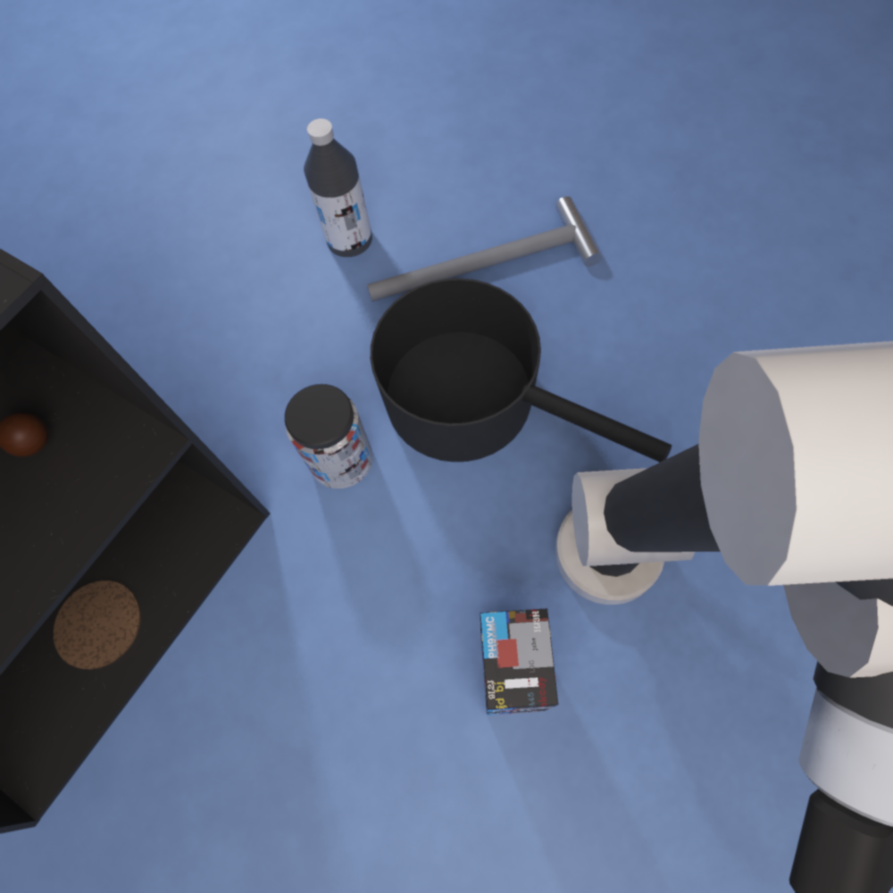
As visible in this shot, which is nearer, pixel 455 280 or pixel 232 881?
pixel 232 881

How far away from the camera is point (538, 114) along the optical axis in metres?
1.09

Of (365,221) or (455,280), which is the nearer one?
(455,280)

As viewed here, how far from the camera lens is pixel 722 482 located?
0.944ft

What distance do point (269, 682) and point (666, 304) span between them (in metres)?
0.70

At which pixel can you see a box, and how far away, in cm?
(518,662), 59.7 cm

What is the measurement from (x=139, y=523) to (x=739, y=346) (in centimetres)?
80.7

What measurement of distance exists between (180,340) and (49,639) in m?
0.42

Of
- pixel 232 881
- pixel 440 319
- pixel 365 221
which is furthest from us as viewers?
pixel 365 221

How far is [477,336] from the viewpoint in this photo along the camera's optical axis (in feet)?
3.03

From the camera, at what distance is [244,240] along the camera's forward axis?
1015 millimetres

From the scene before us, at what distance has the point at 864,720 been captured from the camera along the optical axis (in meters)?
0.33

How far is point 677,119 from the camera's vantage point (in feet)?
3.50

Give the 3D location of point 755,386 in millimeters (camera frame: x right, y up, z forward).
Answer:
(114, 22, 250)

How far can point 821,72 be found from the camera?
3.581ft

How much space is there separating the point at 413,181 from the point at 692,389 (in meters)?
0.53

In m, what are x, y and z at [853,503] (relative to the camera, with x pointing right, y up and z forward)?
(0.134, -0.019, 0.224)

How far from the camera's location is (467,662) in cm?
76.0

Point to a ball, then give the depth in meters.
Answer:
(22, 434), 0.590 meters
